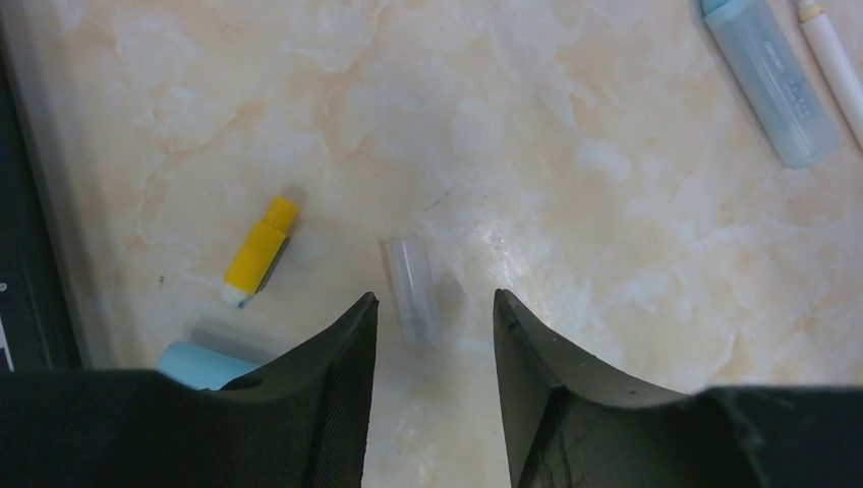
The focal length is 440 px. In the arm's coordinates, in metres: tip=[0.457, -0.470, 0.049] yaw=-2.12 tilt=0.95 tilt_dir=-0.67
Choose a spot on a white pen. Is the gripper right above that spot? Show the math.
White pen: at (837, 68)
Where the gripper would land: (429, 297)
Offset right in the picture ≈ 0.183 m
Offset up in the picture ≈ 0.101 m
Picture right, in the arm's axes = (cos(yaw), sin(yaw)) = (cos(-2.12), sin(-2.12)) = (-0.522, -0.853)
Picture up, in the arm's axes = (-sin(yaw), cos(yaw)) = (0.853, -0.522)
Move = offset right · picture right + offset up · picture up = 0.183 · (-0.522, -0.853) + 0.101 · (0.853, -0.522) = (-0.009, -0.209) m
New position = tip + move = (0.457, -0.470) + (-0.009, -0.209) = (0.448, -0.679) m
Length of the move = √((-0.009)² + (-0.209)²) = 0.209 m
Lined up (within 0.02 m)? 0.209 ≥ 0.02, so no
